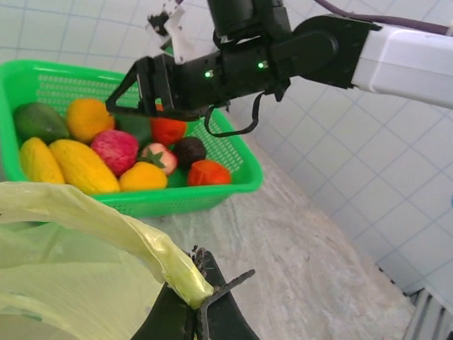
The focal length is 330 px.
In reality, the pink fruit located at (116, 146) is 6 cm wide.
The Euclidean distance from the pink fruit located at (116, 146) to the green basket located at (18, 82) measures 16 cm.
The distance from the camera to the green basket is 46 cm.
